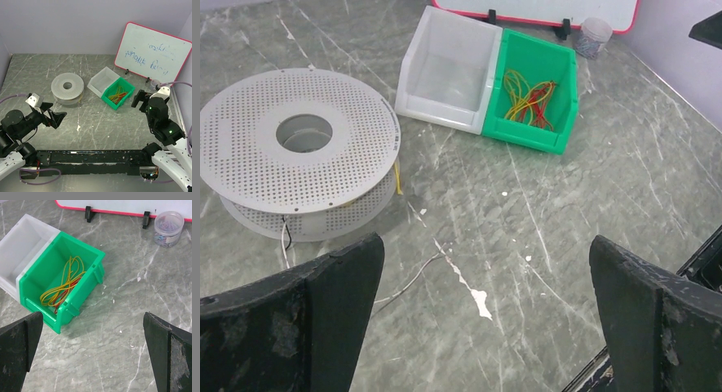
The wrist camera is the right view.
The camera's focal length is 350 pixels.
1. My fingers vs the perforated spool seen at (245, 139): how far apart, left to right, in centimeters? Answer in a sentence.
The off-center distance of the perforated spool seen at (245, 139) from the gripper centerline is 25.3 cm to the left.
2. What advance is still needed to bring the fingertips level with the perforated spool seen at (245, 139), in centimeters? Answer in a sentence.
Along the gripper's pointing direction, the perforated spool seen at (245, 139) lies ahead of the fingertips by 18.5 cm.
